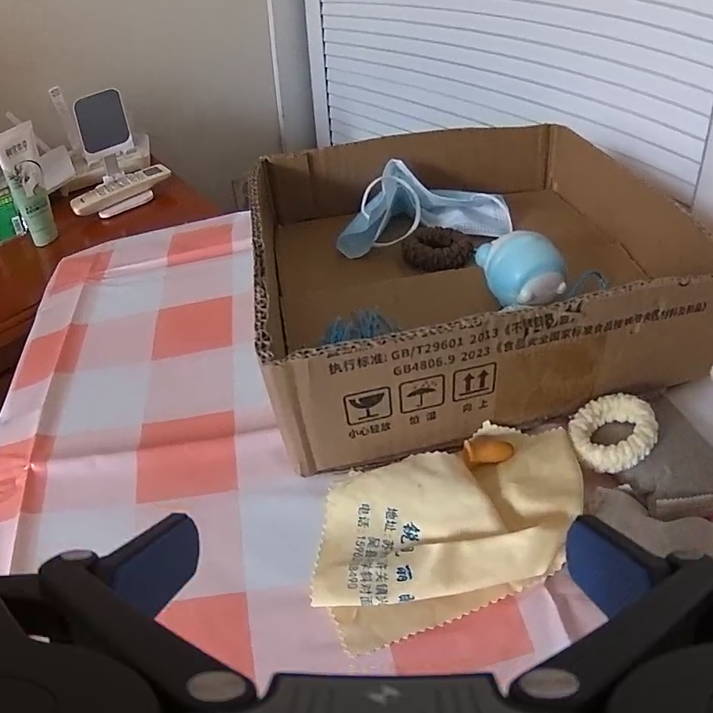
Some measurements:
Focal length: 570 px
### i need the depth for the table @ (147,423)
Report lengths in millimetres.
302 millimetres.

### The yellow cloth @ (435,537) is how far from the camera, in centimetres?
24.1 centimetres.

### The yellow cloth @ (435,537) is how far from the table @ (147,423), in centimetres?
17.4 centimetres.

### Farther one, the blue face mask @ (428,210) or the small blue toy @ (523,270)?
The blue face mask.

